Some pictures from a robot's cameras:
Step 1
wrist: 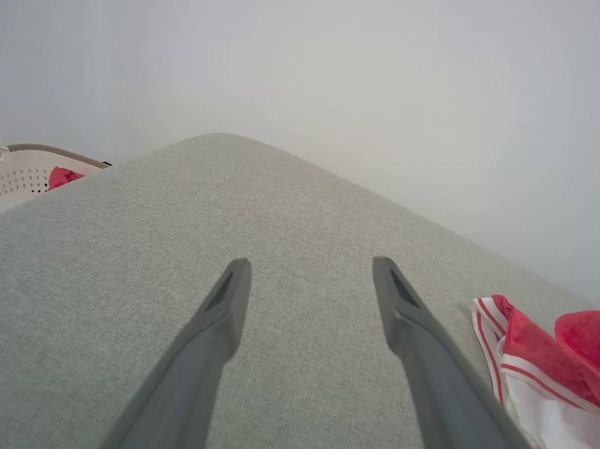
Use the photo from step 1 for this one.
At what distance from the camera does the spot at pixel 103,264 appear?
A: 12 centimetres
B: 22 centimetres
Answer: B
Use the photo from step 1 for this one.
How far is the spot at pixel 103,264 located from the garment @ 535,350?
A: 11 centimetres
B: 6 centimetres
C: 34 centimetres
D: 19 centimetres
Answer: C
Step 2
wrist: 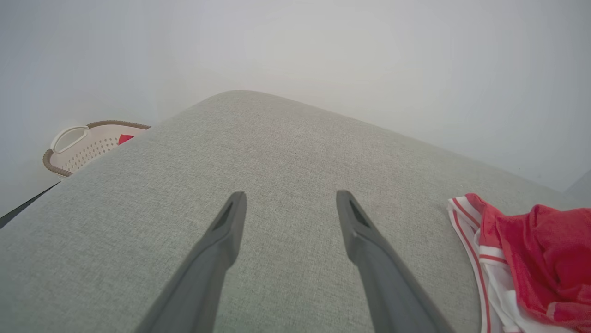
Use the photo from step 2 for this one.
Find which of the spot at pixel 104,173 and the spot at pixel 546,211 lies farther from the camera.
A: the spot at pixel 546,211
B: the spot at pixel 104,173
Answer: B
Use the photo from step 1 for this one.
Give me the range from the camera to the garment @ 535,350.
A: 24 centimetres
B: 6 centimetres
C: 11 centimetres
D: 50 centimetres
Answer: A
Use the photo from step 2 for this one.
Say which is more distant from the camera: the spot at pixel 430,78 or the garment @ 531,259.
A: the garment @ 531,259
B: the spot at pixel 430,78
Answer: B
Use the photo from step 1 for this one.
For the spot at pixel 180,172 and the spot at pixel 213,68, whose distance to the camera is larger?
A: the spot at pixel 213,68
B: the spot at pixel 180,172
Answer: A
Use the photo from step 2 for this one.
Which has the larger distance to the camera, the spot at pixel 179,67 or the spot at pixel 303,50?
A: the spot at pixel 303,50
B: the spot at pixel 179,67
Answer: B
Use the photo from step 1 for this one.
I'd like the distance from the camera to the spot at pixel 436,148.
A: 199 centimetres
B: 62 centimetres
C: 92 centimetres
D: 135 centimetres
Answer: B
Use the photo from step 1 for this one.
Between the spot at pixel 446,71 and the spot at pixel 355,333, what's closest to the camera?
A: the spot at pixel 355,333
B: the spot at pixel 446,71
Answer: A
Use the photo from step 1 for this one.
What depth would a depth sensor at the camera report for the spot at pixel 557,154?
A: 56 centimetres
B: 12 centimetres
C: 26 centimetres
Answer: A
